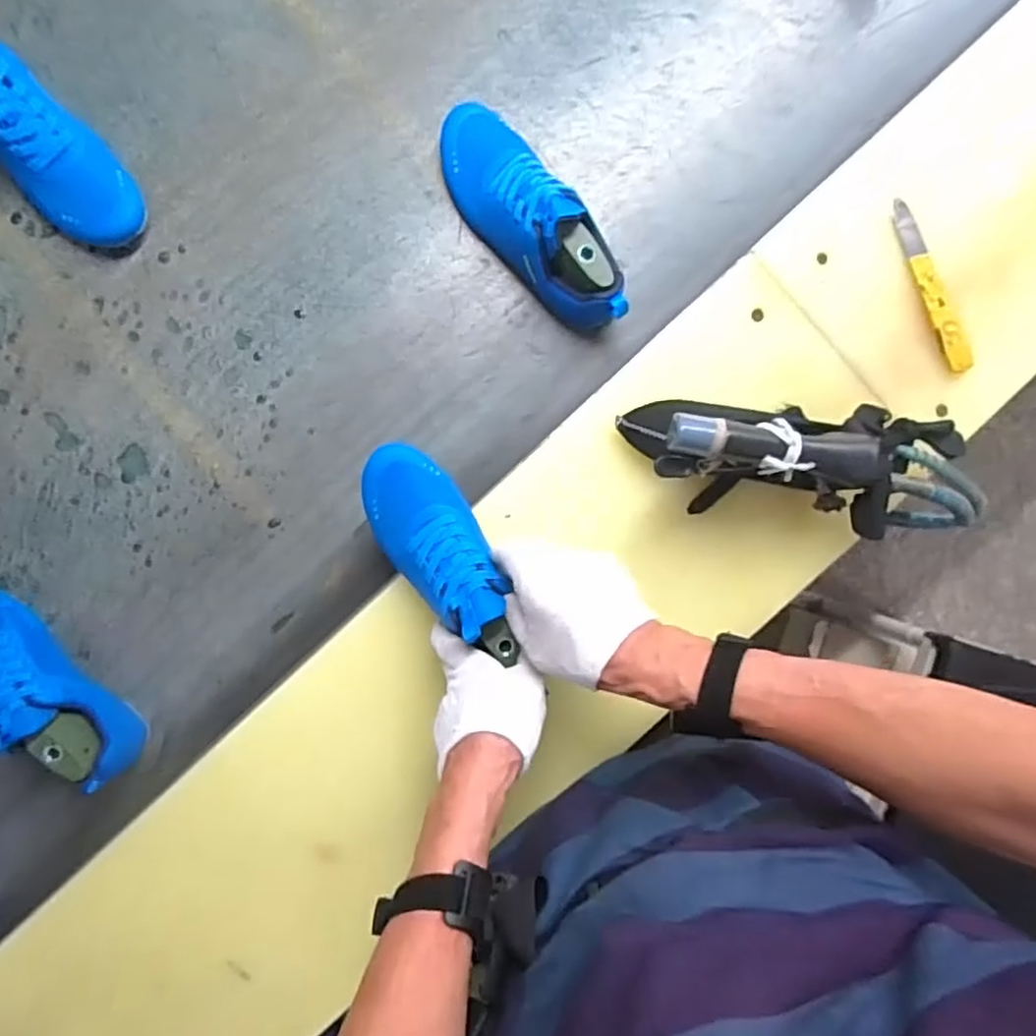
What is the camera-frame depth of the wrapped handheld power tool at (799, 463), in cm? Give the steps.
Edges: (622, 435), (965, 444)
Physical size parallel to the image plane ≈ 29.7 cm
Size in the image = sqrt((965 - 622)^2 + (444 - 435)^2) = 343 px
Focal length ≈ 660 px
Distance from the camera = focal length * physical size / size in the image = 660 * 29.7 / 343 = 57.1 cm
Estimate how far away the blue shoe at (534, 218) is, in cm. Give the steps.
Edges: (442, 123), (624, 316)
Physical size parallel to the image plane ≈ 25.1 cm
Size in the image = sqrt((624 - 442)^2 + (316 - 123)^2) = 265 px
Distance from the camera = focal length * physical size / size in the image = 660 * 25.1 / 265 = 62.5 cm
